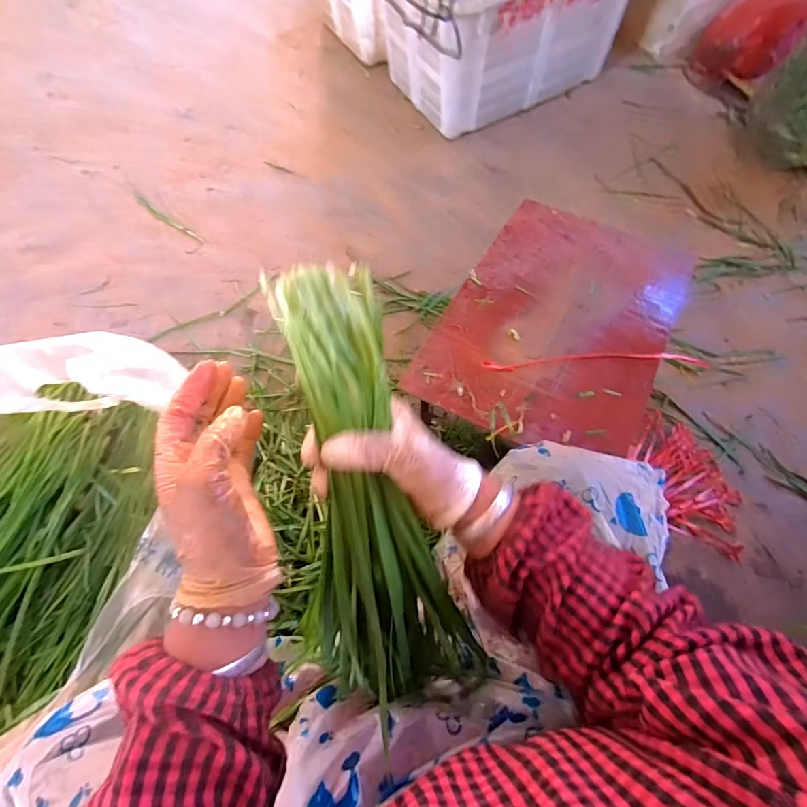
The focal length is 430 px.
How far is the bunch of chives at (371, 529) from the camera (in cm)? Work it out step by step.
Edge pixels: (280, 273), (411, 696)
Actual size ≈ 33.3 cm
Size in the image = √((411 - 280)² + (696 - 273)²) = 443 px
Distance from the camera = focal length · actual size / size in the image = 430 · 33.3 / 443 = 32.3 cm
